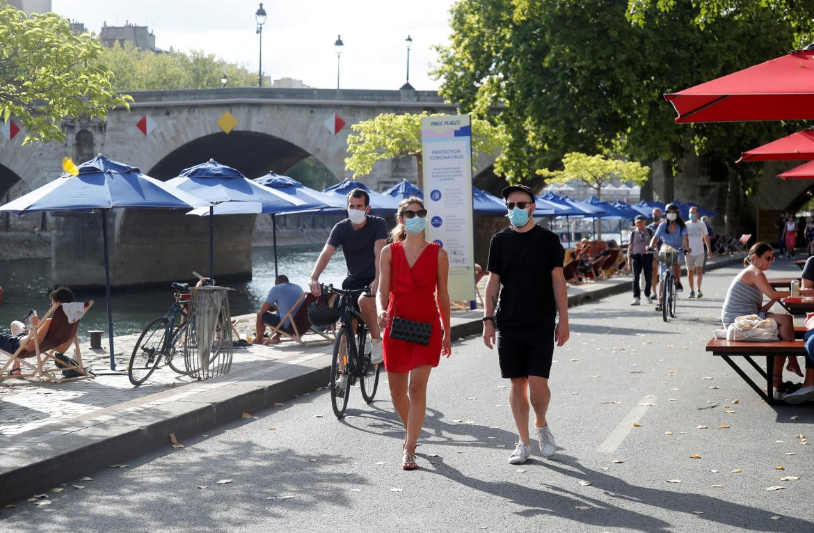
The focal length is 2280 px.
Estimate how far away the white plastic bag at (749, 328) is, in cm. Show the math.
Edges: (725, 330), (778, 331)
True span ≈ 39.2 cm
Span in the image = sqrt((778 - 725)^2 + (331 - 330)^2) = 53 px
Distance = focal length * true span / span in the image = 2280 * 39.2 / 53 = 1686.3 cm
